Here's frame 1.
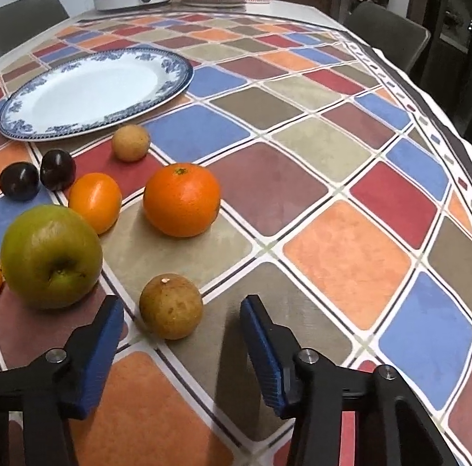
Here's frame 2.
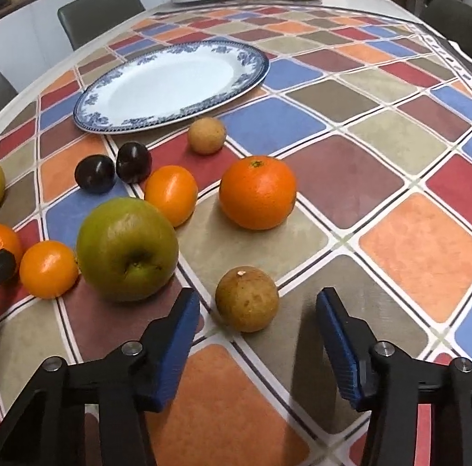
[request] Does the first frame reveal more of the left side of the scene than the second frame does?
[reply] no
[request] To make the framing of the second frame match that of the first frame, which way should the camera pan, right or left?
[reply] right
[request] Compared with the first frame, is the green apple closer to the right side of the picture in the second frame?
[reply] yes
